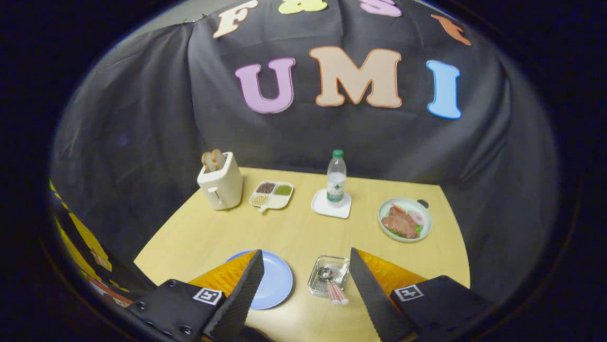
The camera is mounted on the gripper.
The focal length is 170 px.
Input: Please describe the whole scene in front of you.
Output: A light wooden table stands in front of a black cloth backdrop decorated with large colourful letters, including a row reading UMI. On the table are a white toaster-like container with brown items sticking out, a divided dish, a clear bottle with a green cap, a plate of what looks like meat, a blue plate and a small shiny tray. Two gripper fingers with orange parts and square markers reach in from the bottom of the view.
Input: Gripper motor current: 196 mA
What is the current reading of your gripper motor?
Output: 196 mA
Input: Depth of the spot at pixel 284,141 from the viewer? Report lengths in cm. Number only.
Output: 78.2
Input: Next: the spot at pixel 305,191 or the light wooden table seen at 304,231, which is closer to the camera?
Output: light wooden table seen at 304,231
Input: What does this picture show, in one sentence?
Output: It shows a gripper in front of a light wooden table set with food-like items, dishes and a bottle, with colourful letters on a black backdrop behind it.
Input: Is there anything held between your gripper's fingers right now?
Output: No, your gripper's fingers are open and don't appear to be holding anything.
